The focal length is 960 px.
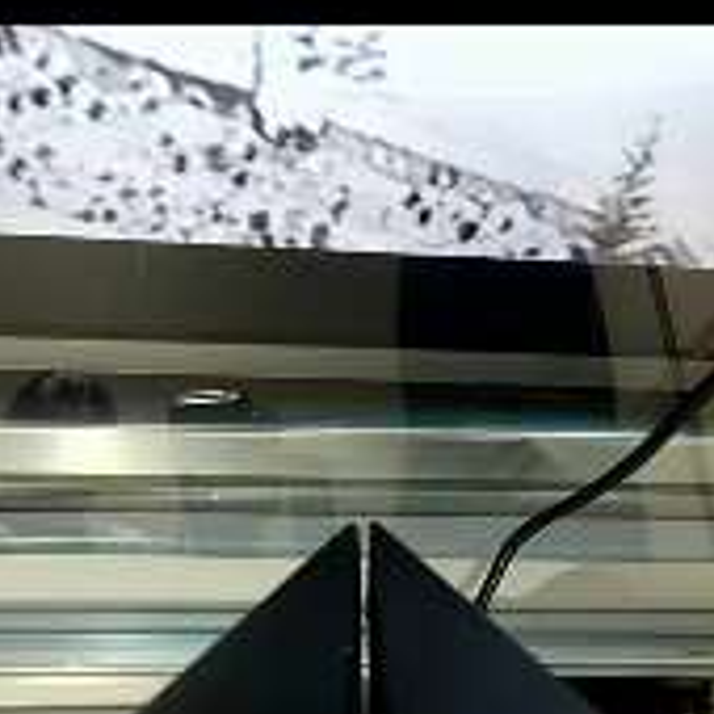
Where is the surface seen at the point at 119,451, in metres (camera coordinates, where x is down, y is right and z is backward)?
(0.047, -0.117, -0.470)

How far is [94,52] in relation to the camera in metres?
0.230

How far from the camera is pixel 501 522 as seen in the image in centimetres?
49.8

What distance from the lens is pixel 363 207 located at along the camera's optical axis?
10.22 inches

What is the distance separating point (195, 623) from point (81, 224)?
29.0 centimetres

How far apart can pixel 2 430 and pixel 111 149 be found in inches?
9.89

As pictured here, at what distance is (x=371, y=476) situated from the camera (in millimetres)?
493

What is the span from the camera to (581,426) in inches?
20.07

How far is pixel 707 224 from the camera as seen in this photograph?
0.282 meters

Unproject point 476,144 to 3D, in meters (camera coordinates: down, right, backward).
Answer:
(-0.054, 0.031, -0.253)

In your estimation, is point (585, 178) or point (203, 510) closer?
point (585, 178)

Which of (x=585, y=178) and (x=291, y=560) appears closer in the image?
(x=585, y=178)

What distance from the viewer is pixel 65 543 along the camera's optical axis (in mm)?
465

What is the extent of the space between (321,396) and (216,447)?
59mm

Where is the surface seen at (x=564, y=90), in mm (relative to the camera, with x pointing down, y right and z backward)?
(-65, 51, -245)

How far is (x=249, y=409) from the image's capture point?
1.582 ft

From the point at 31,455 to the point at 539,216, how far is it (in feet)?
0.964

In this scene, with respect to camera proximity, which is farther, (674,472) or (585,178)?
(674,472)

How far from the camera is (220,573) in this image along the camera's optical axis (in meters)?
0.482

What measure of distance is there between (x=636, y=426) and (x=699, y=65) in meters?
0.293

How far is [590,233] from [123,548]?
29.7 centimetres
